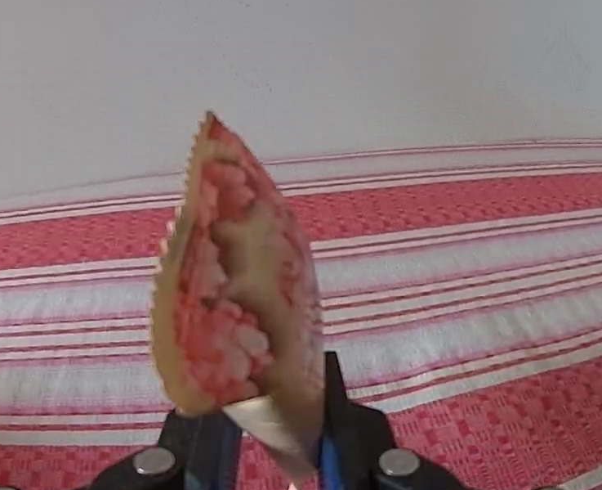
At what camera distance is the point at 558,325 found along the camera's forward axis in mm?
222

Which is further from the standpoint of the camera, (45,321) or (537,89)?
(537,89)

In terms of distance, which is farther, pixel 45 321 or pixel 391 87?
pixel 391 87

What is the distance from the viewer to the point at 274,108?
32.7 centimetres

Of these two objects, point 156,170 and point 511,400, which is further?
point 156,170

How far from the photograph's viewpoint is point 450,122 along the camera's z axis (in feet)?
1.214

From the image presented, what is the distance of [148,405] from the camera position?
183 mm

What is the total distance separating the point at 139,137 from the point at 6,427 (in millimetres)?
208

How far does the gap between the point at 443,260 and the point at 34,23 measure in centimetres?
27.6

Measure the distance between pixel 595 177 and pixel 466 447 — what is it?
28.1 centimetres

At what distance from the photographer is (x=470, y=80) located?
13.83 inches

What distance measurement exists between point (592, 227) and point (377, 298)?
0.170 metres

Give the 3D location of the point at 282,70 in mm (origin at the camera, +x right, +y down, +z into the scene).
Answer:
(-12, -113, 313)

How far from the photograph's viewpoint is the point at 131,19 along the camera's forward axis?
0.267m

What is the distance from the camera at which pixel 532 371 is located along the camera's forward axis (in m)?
0.199

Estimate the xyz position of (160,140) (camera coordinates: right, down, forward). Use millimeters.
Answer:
(-93, -70, 320)

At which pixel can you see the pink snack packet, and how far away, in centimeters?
(227, 276), 7.8 centimeters

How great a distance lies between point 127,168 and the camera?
325 mm
